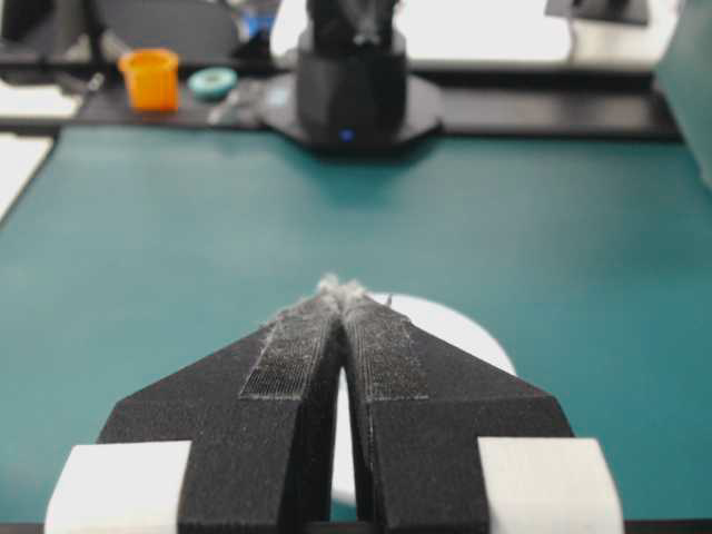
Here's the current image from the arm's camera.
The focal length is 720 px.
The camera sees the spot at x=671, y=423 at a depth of 48.5cm.
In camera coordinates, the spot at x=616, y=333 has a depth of 55.6cm.
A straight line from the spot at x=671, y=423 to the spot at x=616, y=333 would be 9.1cm long.
